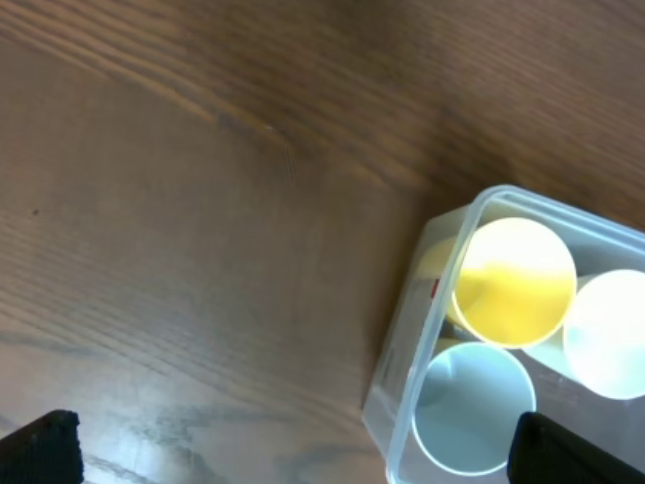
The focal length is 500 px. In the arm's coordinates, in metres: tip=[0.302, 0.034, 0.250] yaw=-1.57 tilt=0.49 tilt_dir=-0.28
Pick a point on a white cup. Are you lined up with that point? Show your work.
White cup: pixel (613, 351)
Where the gripper would land: (231, 317)
Gap right in the image: about 0.219 m
Gap up in the image: about -0.012 m
Image right, in the arm's axes = (cos(yaw), sin(yaw)) = (cos(-1.57), sin(-1.57)) = (0.001, -1.000)
Image up, in the arm's axes = (-sin(yaw), cos(yaw)) = (1.000, 0.001)
Move = gap right * image right + gap up * image up = 0.219 * (0.001, -1.000) + (-0.012) * (1.000, 0.001) = (-0.012, -0.219) m
Target = tip + move = (0.302, 0.034) + (-0.012, -0.219) = (0.290, -0.185) m
Length of the move = sqrt((-0.012)^2 + (-0.219)^2) = 0.219 m
Lined up (within 0.02 m)? 0.219 >= 0.02, so no
